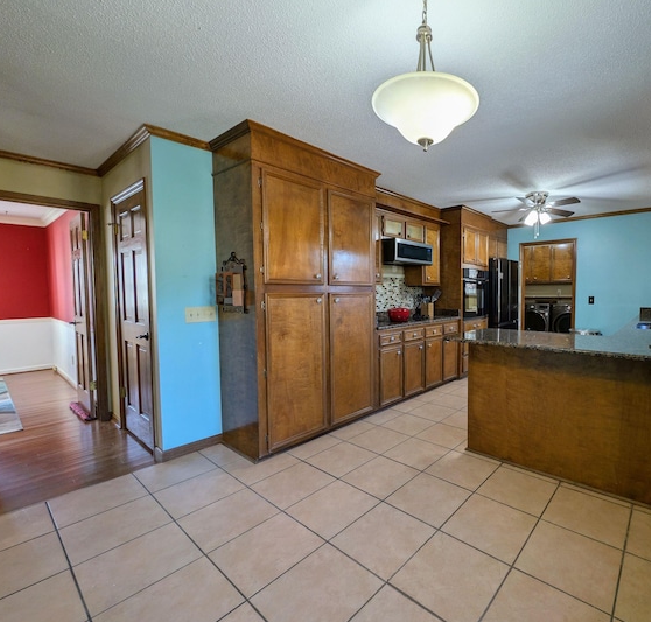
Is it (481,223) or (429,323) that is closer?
(429,323)

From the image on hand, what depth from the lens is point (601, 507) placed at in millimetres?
2072

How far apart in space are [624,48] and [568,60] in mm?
224

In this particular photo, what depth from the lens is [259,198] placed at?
98.0 inches

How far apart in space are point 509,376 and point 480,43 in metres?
2.03

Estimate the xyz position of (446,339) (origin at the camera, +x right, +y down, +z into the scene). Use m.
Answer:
(0.93, 0.21, 2.76)

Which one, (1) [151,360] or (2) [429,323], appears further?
(2) [429,323]

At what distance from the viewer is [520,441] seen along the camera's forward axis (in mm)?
2538

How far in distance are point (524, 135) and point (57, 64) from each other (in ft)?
9.73

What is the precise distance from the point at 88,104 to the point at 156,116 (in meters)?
0.37

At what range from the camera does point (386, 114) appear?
137 centimetres

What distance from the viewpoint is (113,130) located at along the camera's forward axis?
2438 millimetres

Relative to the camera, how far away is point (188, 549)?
1752 mm

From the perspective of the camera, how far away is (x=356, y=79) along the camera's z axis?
6.28 ft

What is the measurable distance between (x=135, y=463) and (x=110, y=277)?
171 cm

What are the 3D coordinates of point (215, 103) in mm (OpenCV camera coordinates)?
(-670, -1262, 2133)

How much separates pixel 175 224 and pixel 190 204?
0.66 feet

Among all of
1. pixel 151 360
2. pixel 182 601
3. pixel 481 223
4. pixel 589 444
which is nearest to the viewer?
pixel 182 601

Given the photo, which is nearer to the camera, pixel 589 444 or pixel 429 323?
pixel 589 444

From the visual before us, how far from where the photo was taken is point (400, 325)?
3.99 m

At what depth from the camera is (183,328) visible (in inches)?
106

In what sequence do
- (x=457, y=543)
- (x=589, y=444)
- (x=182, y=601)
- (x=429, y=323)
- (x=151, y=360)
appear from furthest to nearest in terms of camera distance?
1. (x=429, y=323)
2. (x=151, y=360)
3. (x=589, y=444)
4. (x=457, y=543)
5. (x=182, y=601)

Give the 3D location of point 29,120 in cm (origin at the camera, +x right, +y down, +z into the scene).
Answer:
(-192, -124, 226)
